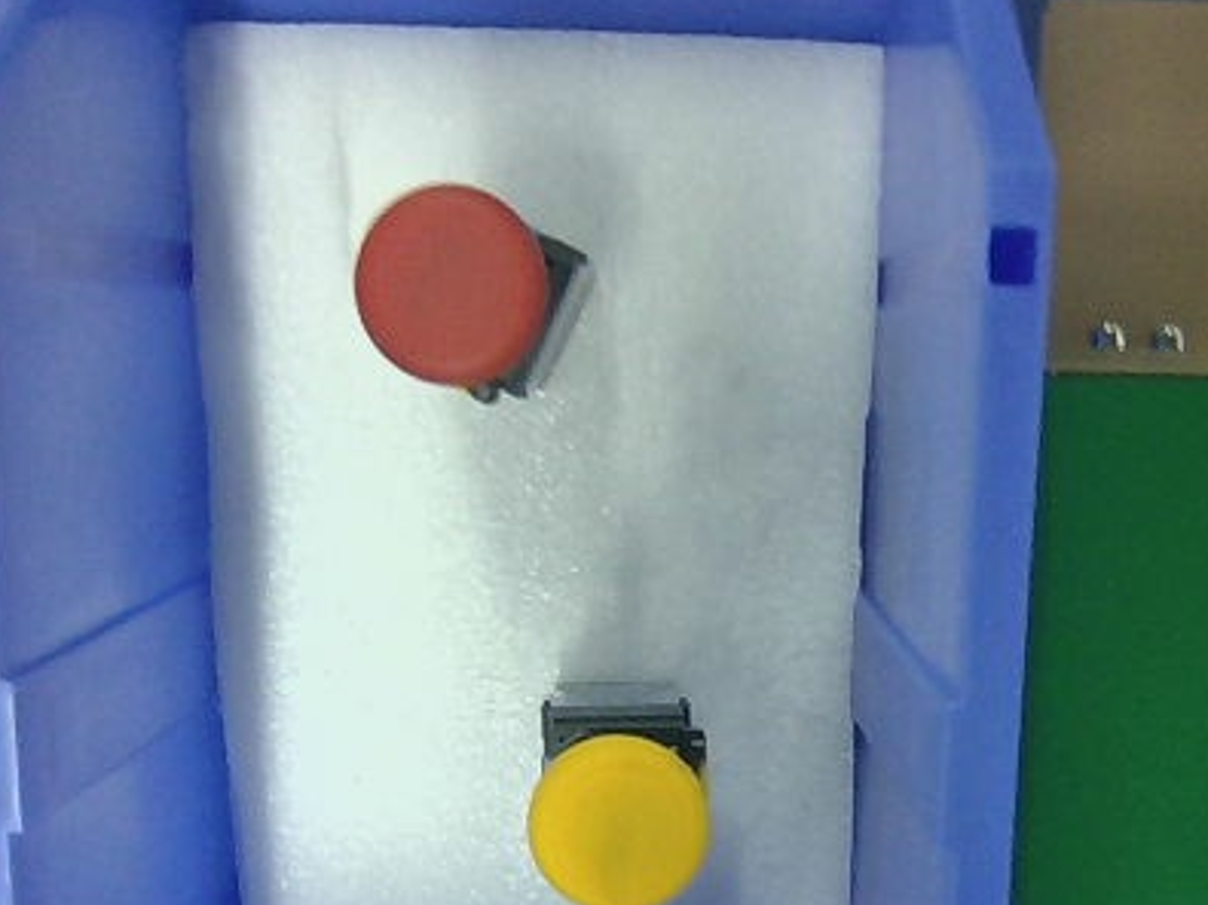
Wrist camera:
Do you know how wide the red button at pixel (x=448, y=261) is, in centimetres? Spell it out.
Four centimetres.
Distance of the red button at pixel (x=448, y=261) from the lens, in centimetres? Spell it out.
Twenty-nine centimetres.
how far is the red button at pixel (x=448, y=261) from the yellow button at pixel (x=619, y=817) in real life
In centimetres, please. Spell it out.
Twelve centimetres.
